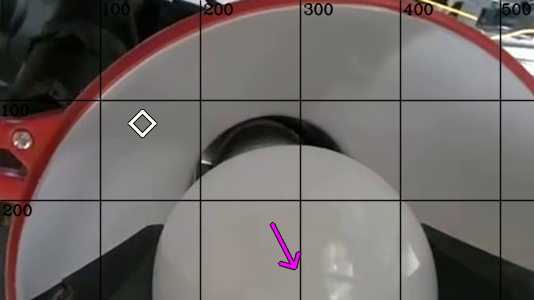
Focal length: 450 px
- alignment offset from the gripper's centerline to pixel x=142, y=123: 3.9 cm left and 2.4 cm up
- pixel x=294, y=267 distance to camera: 8.2 cm
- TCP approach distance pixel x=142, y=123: 2.1 cm
